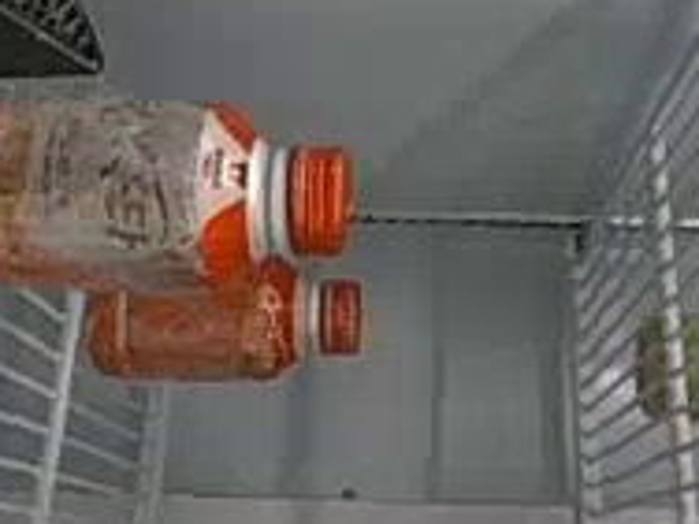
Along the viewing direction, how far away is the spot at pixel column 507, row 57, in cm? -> 38.6 cm
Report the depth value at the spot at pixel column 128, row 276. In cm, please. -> 26.5 cm
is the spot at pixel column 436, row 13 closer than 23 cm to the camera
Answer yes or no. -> No
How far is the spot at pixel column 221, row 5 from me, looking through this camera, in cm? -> 36.3 cm
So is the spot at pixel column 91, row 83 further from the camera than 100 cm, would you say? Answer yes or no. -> No
